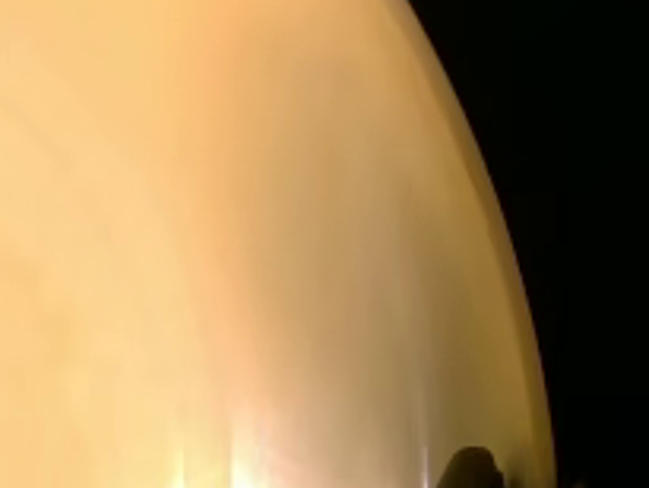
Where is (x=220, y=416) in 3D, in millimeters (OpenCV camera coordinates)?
(-10, 17, 106)

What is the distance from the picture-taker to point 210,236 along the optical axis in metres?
0.103

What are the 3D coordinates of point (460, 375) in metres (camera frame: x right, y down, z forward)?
(0.013, 0.012, 0.094)

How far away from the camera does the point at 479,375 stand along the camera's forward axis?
92 millimetres

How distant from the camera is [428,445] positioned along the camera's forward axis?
0.320ft

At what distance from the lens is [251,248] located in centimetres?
10.2

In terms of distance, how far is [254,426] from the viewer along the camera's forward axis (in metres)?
0.105

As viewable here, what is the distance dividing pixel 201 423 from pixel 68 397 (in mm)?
14

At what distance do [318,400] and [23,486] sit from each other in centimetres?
3.3

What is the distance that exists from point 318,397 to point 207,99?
3.1cm

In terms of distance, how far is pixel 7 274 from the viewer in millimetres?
110

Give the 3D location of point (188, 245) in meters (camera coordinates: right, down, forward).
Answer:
(-0.013, 0.000, 0.104)

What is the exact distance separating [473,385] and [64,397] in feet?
0.140

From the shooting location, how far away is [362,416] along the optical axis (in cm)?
10.0

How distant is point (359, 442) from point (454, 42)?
0.040 meters

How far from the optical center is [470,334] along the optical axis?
93mm

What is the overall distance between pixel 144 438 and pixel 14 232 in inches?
0.95

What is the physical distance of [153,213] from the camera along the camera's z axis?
0.105 m
